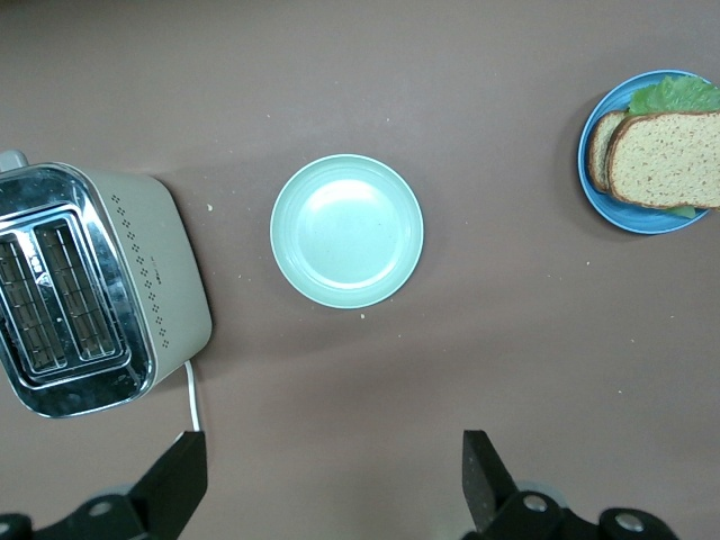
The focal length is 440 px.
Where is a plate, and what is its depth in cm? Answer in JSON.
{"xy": [345, 224], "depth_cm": 58.0}
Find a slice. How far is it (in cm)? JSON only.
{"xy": [664, 154], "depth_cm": 50.8}
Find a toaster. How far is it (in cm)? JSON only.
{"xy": [104, 303], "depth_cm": 42.2}
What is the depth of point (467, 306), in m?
0.599
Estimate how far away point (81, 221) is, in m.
0.410
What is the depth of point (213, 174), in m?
0.580
